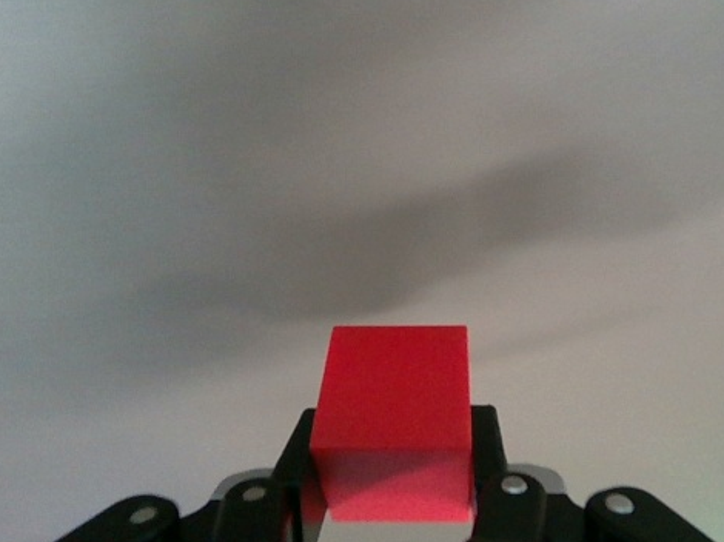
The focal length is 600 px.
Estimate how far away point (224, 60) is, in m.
0.180
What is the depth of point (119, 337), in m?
0.261
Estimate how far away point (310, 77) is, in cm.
18.4
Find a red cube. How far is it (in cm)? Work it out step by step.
Location: (393, 414)
Endpoints: (390, 326), (392, 522)
Apparent span = sqrt((392 - 390)^2 + (522 - 326)^2) = 196 px
Actual span: about 4.7 cm
Distance = focal length * actual span / apparent span = 600 * 4.7 / 196 = 14.4 cm
